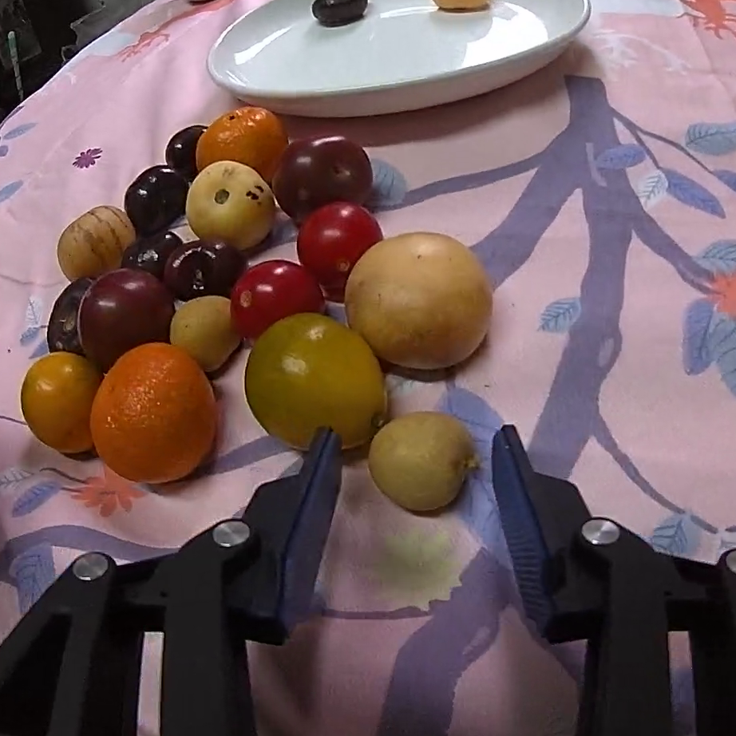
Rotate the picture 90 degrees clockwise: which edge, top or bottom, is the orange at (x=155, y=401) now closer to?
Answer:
top
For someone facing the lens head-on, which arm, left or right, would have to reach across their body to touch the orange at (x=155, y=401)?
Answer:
left
